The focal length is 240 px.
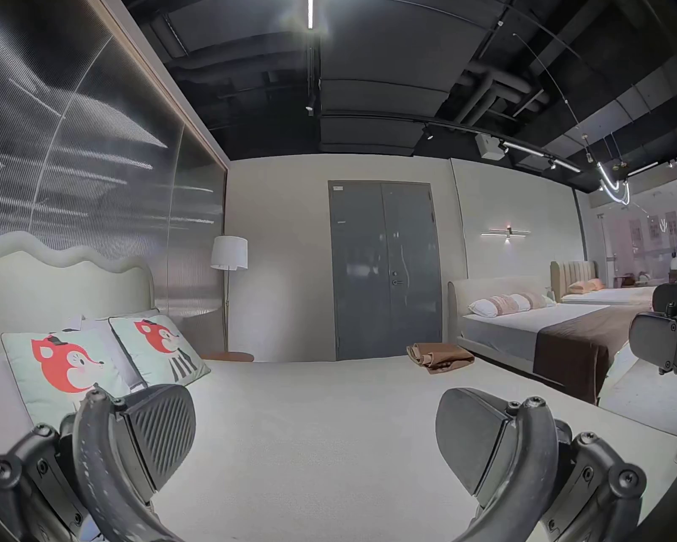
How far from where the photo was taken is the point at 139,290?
1133 mm

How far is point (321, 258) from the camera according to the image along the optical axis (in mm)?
2958

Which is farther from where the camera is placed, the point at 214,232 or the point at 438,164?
the point at 438,164

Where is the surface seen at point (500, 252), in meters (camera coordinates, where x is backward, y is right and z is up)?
(-3.197, 2.505, 0.297)

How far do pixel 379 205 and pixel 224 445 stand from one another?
3.055m

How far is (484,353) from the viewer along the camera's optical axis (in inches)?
87.30

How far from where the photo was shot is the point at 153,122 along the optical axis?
4.143 ft

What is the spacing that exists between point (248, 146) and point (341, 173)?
141.5 cm

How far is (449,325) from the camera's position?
2.993 m

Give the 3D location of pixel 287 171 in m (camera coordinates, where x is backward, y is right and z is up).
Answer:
(-3.019, -0.671, 1.341)

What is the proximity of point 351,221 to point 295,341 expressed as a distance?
1.663 metres

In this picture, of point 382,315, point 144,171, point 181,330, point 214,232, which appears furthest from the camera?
point 382,315

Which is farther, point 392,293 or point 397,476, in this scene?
point 392,293

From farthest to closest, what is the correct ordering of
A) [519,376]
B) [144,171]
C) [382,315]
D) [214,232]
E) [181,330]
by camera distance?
[382,315], [214,232], [181,330], [144,171], [519,376]

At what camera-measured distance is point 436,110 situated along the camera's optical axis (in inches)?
85.83

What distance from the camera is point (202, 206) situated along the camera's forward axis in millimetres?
2273

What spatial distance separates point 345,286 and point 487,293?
6.329 ft

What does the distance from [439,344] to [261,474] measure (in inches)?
46.17

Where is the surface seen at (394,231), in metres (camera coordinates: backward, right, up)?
(-3.084, 0.739, 0.511)

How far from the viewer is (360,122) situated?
8.074ft

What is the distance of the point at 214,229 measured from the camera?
8.450 ft

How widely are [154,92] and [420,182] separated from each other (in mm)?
3275

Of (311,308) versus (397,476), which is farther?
(311,308)
